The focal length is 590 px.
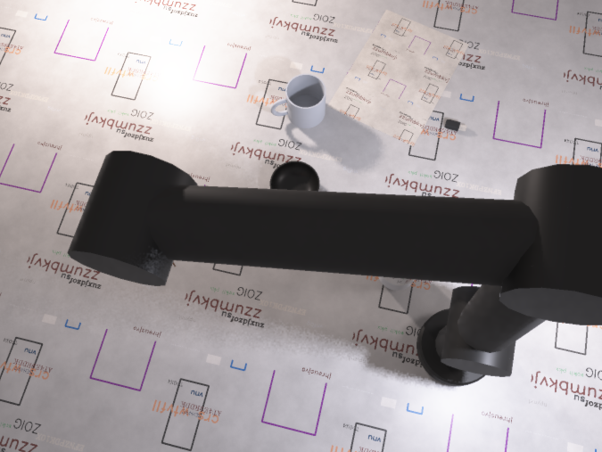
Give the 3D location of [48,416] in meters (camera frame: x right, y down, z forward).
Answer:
(-0.473, 0.358, 1.088)

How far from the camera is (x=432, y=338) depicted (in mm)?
1092

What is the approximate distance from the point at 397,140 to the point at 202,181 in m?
0.430

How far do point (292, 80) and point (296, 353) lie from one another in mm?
563

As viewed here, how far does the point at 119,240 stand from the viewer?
587mm

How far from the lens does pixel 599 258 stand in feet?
1.603

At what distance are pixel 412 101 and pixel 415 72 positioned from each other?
7.5 centimetres

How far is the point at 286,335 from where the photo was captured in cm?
113.2

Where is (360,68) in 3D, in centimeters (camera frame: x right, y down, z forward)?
(13.6, -35.8, 133.4)

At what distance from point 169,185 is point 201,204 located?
5.2 cm

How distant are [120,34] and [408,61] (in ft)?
2.210

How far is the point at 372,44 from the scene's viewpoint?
135.5cm

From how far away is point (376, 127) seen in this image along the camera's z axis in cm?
128.2

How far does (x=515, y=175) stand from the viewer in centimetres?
123.9

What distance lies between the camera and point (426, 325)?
3.608ft

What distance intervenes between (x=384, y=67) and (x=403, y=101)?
96 mm

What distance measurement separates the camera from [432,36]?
4.461ft

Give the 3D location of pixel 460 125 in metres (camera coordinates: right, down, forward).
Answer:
(0.344, -0.217, 1.267)
